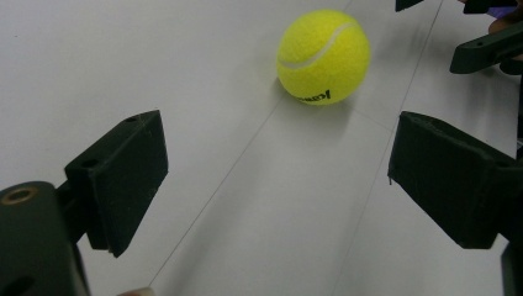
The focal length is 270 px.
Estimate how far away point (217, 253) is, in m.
0.153
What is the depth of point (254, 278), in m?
0.151
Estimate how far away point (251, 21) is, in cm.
25.2
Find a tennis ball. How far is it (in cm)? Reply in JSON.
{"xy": [323, 51], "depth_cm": 16.7}
